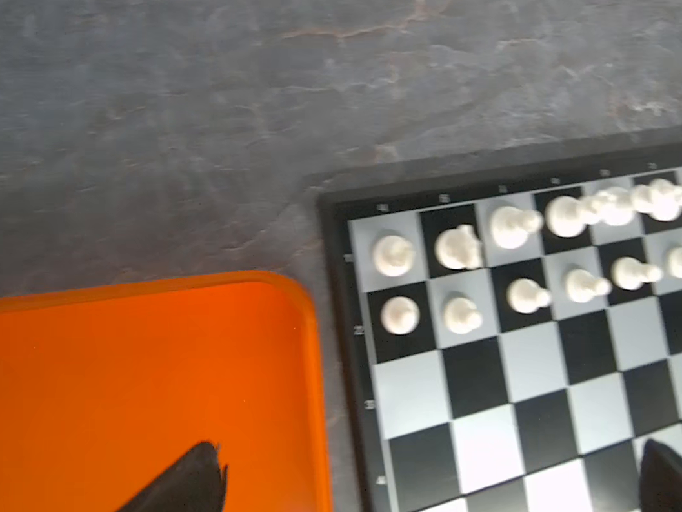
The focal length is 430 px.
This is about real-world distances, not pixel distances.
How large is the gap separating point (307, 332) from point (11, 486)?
0.460 feet

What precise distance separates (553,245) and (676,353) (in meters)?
0.090

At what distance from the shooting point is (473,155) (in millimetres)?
228

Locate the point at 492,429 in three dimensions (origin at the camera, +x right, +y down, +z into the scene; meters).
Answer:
(0.074, 0.078, 0.206)

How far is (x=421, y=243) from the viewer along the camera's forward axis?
0.209 m

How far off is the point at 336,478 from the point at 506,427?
84mm

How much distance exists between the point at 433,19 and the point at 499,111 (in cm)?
6.2

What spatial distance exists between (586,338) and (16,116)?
0.287 m

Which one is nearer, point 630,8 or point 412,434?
point 412,434

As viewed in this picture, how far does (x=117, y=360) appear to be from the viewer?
0.217 meters

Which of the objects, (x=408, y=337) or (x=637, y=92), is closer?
(x=408, y=337)

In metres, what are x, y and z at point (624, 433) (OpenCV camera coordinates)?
(0.147, 0.086, 0.207)

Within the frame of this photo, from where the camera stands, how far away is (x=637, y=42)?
0.234m

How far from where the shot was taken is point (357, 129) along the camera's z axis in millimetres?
228

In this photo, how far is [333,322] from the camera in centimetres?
22.1

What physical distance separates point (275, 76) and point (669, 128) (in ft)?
0.782

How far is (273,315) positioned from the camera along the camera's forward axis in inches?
8.58

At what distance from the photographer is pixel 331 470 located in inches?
8.61

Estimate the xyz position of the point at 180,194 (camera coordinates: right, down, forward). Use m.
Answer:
(-0.073, -0.028, 0.225)

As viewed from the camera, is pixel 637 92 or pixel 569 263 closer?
pixel 569 263

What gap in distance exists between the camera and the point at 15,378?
217 millimetres
